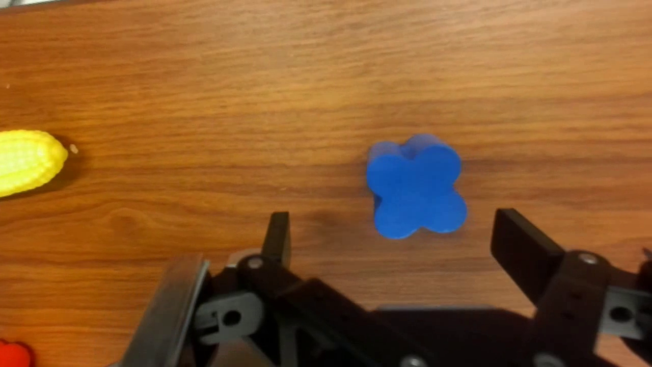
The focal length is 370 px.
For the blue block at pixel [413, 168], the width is 3.5 centimetres.
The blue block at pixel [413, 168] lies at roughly 15.7 centimetres from the camera.
